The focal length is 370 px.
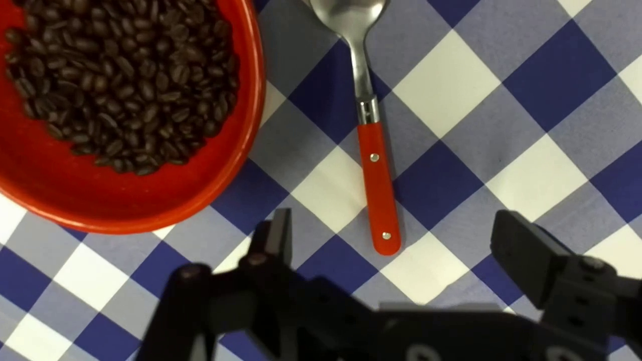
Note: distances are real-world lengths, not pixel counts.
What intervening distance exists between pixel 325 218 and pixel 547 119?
138mm

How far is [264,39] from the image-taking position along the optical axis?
7.90 inches

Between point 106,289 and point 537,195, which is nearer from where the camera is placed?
point 537,195

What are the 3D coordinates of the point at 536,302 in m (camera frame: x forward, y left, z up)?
(0.132, -0.078, -0.044)

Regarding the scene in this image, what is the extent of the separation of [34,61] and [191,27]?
8.9cm

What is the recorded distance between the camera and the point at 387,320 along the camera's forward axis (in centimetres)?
8.6

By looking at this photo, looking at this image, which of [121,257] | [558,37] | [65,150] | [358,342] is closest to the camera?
[358,342]

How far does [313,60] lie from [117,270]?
19.8 cm

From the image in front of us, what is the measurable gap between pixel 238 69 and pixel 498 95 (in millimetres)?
141

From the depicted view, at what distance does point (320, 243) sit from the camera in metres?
0.240

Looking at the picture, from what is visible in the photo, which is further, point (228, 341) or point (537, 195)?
point (228, 341)

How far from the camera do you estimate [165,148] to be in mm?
206

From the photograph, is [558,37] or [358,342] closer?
[358,342]

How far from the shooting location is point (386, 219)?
21.9 centimetres

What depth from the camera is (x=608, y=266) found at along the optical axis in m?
0.118

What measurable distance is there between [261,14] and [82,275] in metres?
0.219

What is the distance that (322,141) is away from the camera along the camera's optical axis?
0.217 meters

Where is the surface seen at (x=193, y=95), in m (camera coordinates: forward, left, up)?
(0.204, 0.070, 0.047)

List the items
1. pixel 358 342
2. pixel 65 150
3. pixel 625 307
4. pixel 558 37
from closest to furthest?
pixel 358 342 → pixel 625 307 → pixel 558 37 → pixel 65 150

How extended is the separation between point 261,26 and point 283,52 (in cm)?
1.8

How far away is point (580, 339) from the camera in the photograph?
80 millimetres

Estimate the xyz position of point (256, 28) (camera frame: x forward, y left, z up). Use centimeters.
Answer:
(15.5, 2.7, 6.4)

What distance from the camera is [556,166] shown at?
0.212 m
